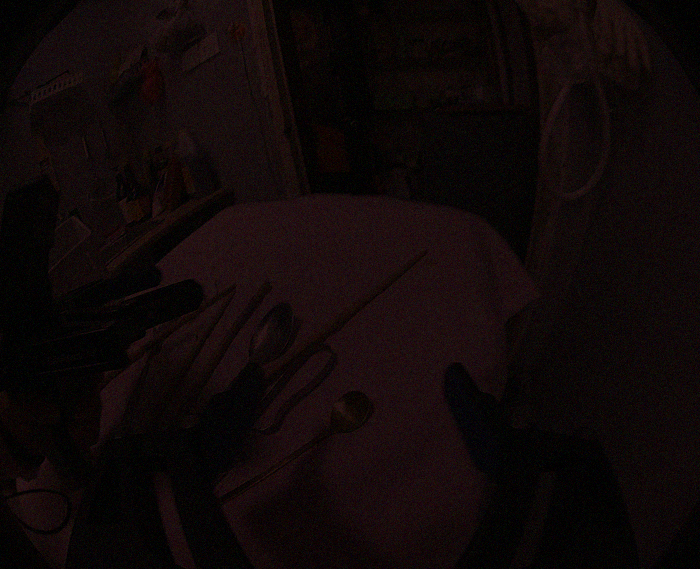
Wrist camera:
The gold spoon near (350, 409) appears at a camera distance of 149 mm.
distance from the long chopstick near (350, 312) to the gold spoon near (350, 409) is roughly 92 mm
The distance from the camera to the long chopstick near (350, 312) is 224 mm.
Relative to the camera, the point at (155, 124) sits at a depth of 677 mm.
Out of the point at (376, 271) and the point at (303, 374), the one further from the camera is the point at (376, 271).
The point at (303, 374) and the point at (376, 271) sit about 131 mm from each other.
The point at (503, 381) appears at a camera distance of 164 mm.
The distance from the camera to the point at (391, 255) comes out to 287 mm.
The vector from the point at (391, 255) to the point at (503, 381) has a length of 174 mm.
